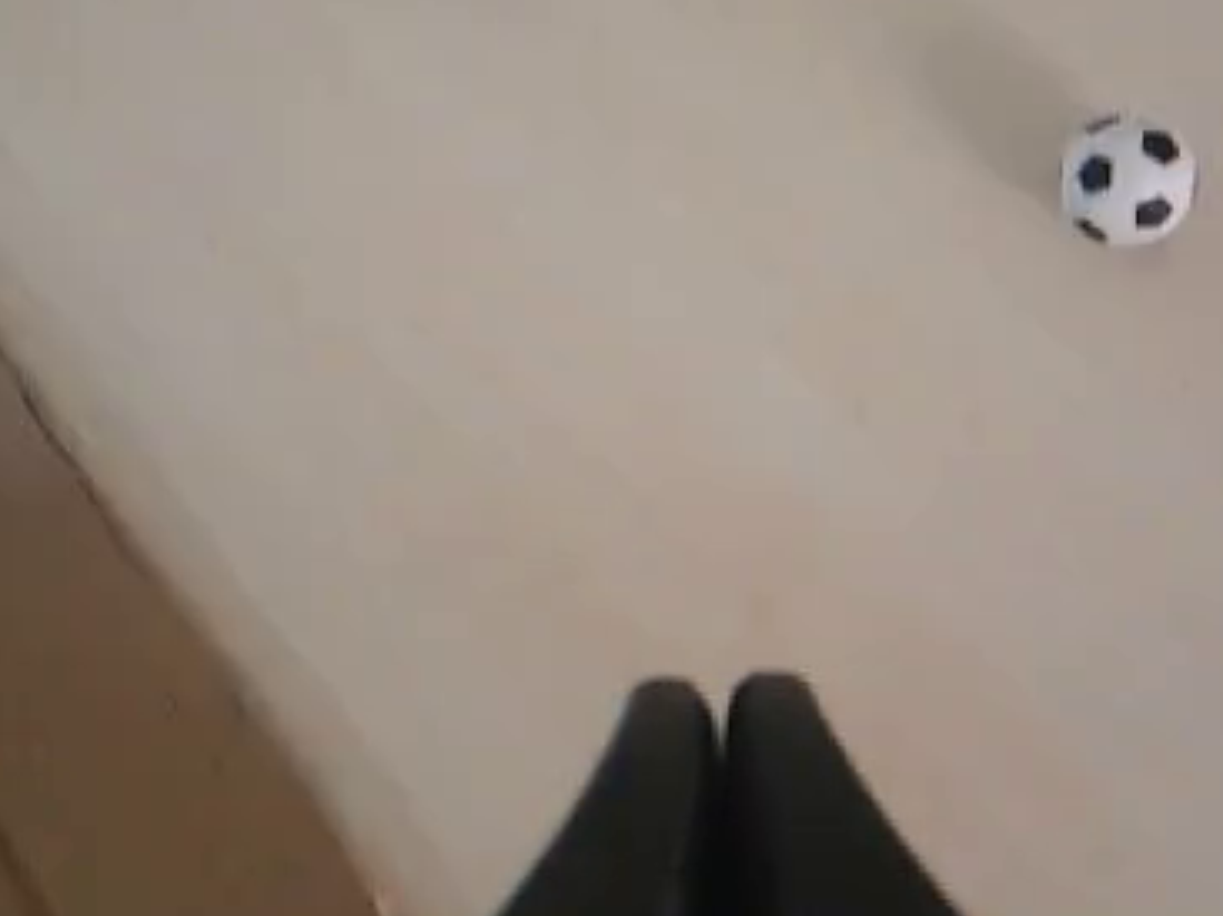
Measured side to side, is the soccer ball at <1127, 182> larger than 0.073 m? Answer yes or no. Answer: no
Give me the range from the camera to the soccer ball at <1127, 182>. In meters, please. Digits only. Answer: 0.442
